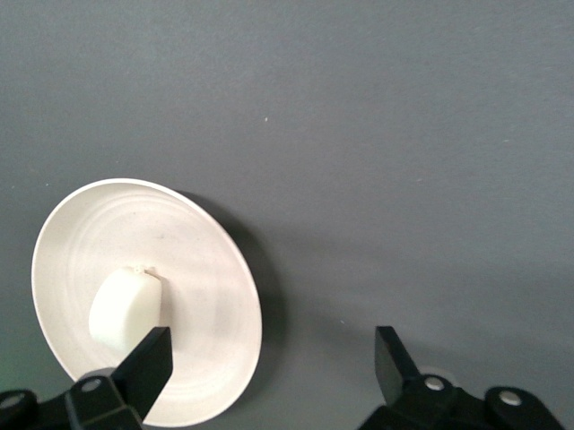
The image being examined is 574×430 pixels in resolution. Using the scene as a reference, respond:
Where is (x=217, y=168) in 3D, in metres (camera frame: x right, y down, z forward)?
(-0.053, -0.035, 0.256)

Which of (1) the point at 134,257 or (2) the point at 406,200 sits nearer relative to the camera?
(2) the point at 406,200

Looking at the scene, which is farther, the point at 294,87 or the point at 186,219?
the point at 186,219

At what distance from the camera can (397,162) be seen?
0.739ft

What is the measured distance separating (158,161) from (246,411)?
8.52 inches

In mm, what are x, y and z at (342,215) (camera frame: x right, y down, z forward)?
(36, -1, 240)

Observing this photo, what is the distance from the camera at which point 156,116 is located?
25.9 cm

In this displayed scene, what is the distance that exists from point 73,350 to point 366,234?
0.27m

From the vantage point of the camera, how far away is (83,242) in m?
0.28

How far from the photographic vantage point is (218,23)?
0.776 feet

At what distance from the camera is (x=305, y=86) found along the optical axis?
0.23 metres

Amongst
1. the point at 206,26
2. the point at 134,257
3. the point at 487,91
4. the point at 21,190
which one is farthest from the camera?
the point at 21,190

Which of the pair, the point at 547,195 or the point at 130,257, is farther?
the point at 130,257

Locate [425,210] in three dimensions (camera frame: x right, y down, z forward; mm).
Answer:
(89, -4, 227)

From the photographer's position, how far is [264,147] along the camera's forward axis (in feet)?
0.80

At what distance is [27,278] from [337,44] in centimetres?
33.6

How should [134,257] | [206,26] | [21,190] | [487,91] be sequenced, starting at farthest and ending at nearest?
[21,190], [134,257], [206,26], [487,91]

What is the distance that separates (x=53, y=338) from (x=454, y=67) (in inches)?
14.38

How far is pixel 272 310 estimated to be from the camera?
0.27 metres

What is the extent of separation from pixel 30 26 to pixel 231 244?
0.24m

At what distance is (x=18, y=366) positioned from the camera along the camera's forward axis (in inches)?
13.45

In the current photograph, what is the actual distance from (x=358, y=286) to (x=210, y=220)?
0.11m

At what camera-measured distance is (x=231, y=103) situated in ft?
0.80
